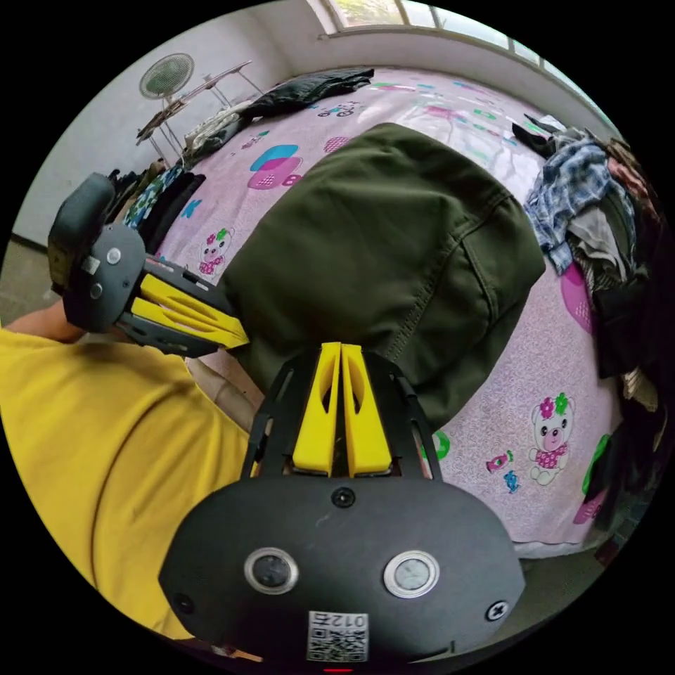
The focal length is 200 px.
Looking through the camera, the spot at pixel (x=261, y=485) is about 4.5 centimeters away.
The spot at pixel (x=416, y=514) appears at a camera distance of 3.8 centimeters.
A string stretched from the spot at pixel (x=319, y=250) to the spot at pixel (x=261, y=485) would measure 17.7 centimeters.
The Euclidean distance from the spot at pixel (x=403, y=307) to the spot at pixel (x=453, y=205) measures 11.3 centimeters.
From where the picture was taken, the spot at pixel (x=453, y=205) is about 13.8 centimeters away.
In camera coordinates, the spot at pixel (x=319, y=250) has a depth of 16.9 centimeters.
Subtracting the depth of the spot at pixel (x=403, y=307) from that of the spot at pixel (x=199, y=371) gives 14.9 centimeters.
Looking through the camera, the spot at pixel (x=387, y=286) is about 15.8 centimeters away.
